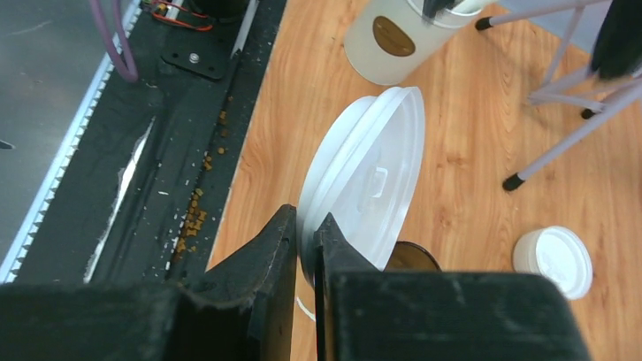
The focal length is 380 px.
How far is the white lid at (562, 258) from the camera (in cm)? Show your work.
True size: about 8.9 cm
Edge pixels: (539, 235), (590, 286)
Size in pixels = sqrt((590 - 539)^2 + (286 - 235)^2) = 72 px
Distance from the camera = focal length * true size / size in pixels = 380 * 8.9 / 72 = 47.0 cm
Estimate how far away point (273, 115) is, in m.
0.45
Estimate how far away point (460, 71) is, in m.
0.58
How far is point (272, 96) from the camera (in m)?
0.46
